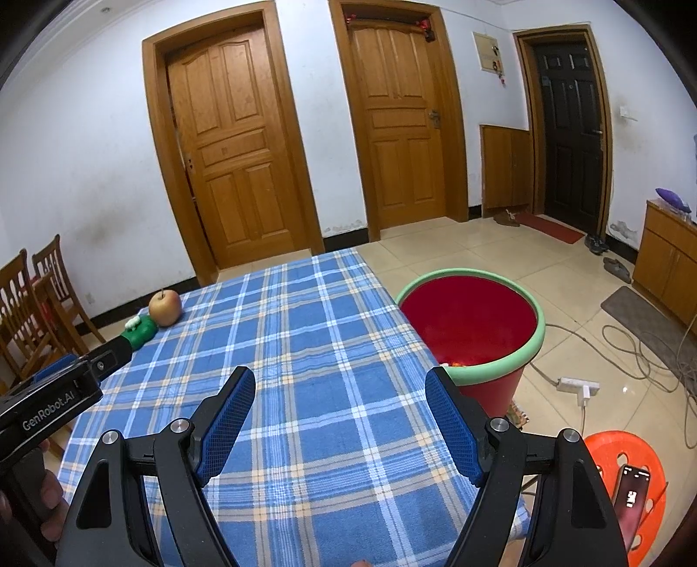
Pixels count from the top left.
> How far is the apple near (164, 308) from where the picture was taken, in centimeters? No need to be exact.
41 centimeters
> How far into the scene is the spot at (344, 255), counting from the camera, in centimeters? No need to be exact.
55 centimeters
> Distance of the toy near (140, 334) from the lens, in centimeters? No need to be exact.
39 centimeters
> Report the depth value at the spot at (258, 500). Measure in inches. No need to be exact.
7 inches
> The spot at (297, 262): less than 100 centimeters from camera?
yes
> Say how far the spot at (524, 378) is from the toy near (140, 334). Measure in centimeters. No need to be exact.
112 centimeters
